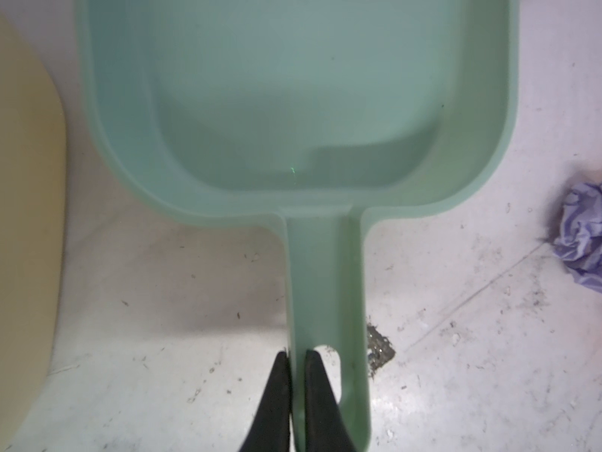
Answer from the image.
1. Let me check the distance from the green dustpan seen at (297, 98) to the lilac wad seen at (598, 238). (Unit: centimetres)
14.3 cm.
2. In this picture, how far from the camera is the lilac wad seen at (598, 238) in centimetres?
11.2 cm.
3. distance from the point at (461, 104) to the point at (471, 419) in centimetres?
13.9 cm.
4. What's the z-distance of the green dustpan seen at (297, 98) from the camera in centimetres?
11.0 cm.
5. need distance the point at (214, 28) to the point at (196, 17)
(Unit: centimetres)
0.8 cm.
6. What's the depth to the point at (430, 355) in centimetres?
12.4 cm.
